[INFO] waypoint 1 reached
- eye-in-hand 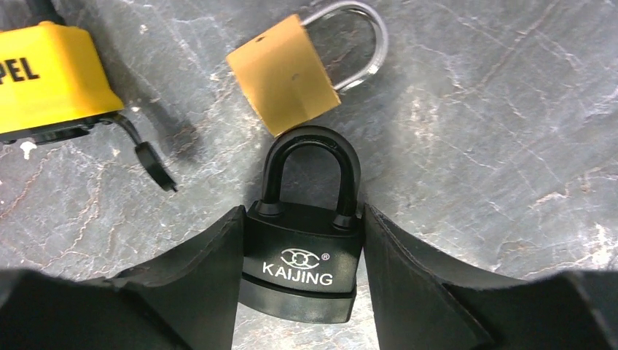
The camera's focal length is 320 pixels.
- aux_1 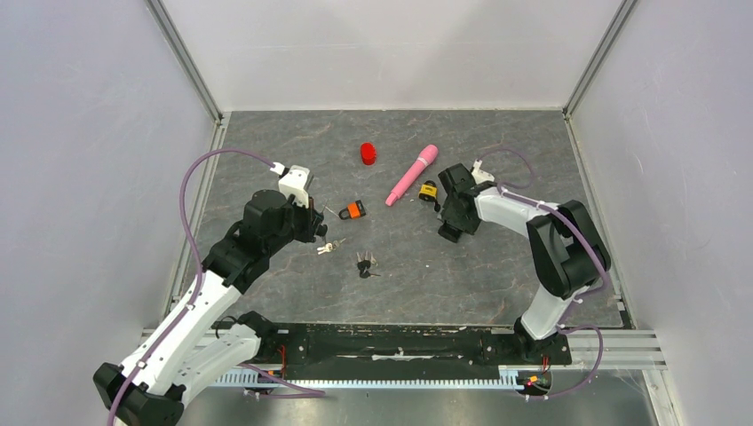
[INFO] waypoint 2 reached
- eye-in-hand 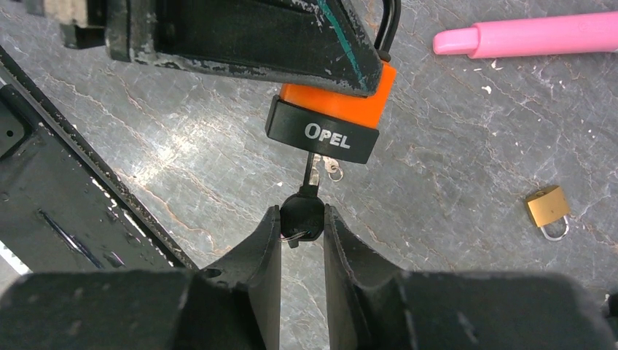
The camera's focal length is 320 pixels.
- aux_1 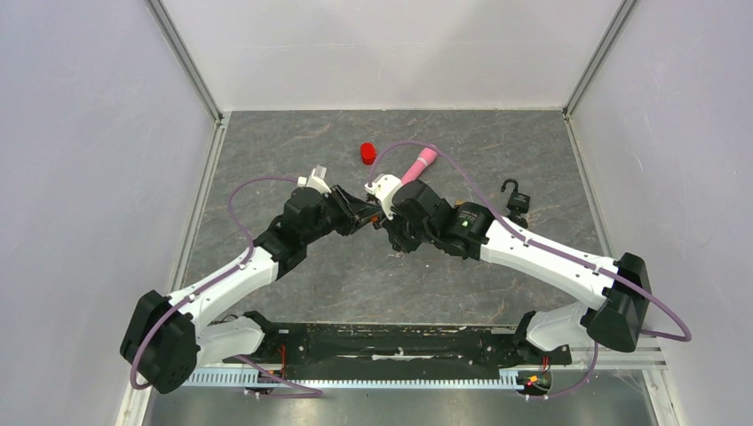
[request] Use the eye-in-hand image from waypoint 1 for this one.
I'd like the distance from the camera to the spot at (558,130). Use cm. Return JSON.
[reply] {"value_cm": 12.8}
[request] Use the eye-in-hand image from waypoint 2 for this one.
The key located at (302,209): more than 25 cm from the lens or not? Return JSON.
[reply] {"value": false}
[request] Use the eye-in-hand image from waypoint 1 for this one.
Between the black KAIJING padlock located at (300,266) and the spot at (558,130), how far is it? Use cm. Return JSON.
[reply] {"value_cm": 12.0}
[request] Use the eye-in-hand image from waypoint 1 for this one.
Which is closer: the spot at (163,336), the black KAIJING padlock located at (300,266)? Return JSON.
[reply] {"value": "spot at (163,336)"}
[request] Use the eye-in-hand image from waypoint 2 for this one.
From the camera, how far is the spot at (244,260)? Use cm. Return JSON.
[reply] {"value_cm": 8.3}
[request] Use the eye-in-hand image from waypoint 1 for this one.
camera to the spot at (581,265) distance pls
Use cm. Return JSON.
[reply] {"value_cm": 15.3}
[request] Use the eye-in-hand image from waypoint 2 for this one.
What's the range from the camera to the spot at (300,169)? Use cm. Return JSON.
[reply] {"value_cm": 32.4}
